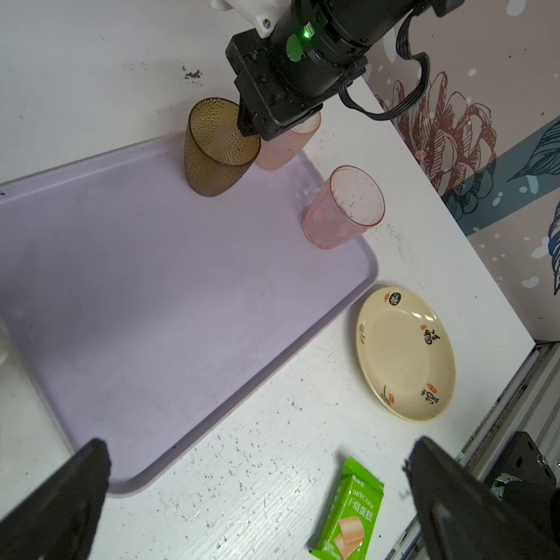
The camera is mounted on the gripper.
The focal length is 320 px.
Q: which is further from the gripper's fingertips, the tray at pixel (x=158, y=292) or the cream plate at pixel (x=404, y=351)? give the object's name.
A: cream plate
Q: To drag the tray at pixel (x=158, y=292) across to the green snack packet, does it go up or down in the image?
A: down
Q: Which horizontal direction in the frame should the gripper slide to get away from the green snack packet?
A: left
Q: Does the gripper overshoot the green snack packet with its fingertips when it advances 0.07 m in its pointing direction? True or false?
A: False
